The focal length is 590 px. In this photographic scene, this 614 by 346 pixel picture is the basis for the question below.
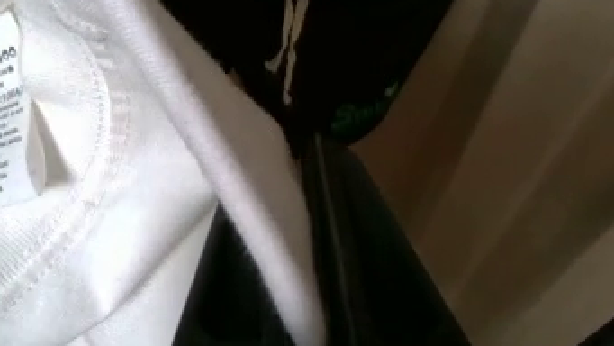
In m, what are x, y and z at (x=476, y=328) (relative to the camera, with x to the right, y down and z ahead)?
(0.315, 0.295, 1.124)

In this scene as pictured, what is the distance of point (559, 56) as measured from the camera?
0.686 meters

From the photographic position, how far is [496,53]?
2.389 feet

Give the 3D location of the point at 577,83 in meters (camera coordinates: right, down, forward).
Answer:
(0.305, -0.102, 0.691)

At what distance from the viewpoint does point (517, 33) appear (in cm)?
69.7

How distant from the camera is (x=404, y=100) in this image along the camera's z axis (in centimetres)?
86.7

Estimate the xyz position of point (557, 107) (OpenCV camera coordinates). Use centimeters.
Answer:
(29.7, -7.9, 72.6)

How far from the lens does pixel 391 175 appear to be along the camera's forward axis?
3.267 ft

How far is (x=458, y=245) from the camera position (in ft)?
3.309

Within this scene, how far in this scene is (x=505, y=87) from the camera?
75.7cm

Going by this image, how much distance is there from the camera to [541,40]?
685 mm

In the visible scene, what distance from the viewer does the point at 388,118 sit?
917 millimetres
